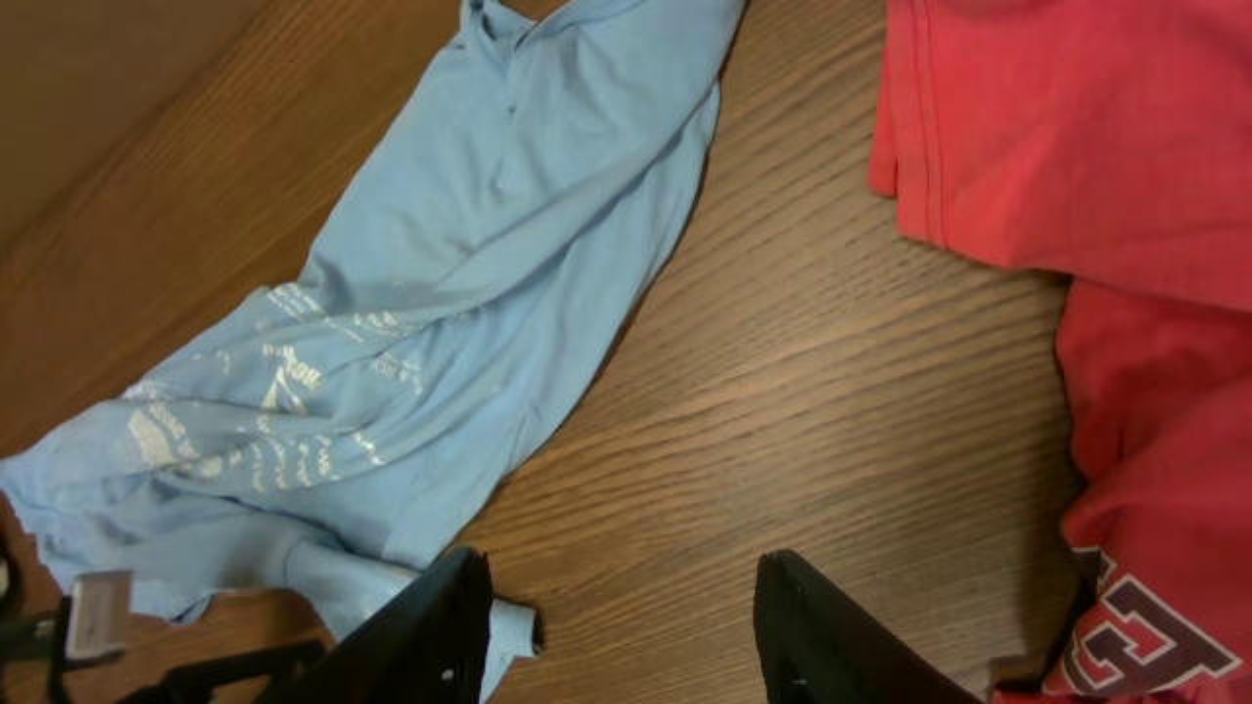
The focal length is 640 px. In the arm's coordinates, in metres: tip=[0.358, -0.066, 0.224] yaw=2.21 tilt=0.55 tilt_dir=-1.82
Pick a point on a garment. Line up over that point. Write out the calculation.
Garment: pixel (302, 452)
Going straight down, the gripper lands at: (793, 419)
Error right in the image ≈ -0.306 m
Error up in the image ≈ -0.037 m
Image right, in the arm's axes = (cos(yaw), sin(yaw)) = (cos(2.21), sin(2.21)) = (-0.597, 0.803)
Image up, in the arm's axes = (-sin(yaw), cos(yaw)) = (-0.803, -0.597)
Move = error right * image right + error up * image up = -0.306 * (-0.597, 0.803) + (-0.037) * (-0.803, -0.597) = (0.212, -0.224) m
New position = tip + move = (0.358, -0.066) + (0.212, -0.224) = (0.570, -0.290) m
Length of the move = sqrt(0.212^2 + (-0.224)^2) = 0.308 m
Lined up before moving (within 0.02 m)? 0.308 >= 0.02, so no
